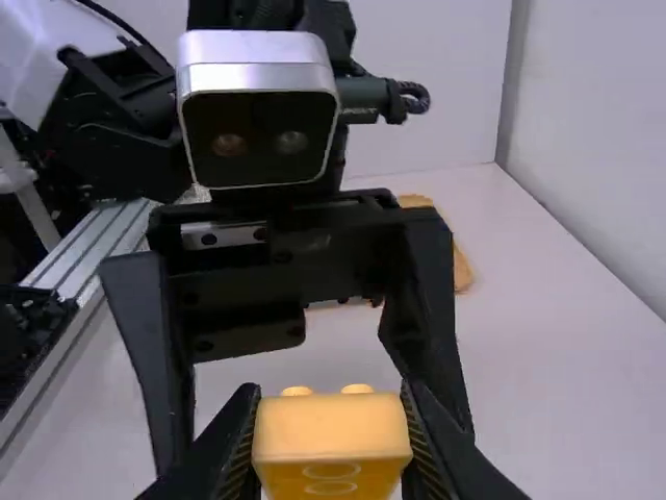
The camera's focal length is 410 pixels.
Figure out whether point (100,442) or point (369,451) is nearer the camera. point (369,451)
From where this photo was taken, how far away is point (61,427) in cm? 40.2
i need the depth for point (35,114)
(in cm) 20.5
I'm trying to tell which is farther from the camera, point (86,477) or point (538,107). point (538,107)
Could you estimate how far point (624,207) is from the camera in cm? 52.4
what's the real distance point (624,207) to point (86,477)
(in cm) 66.9
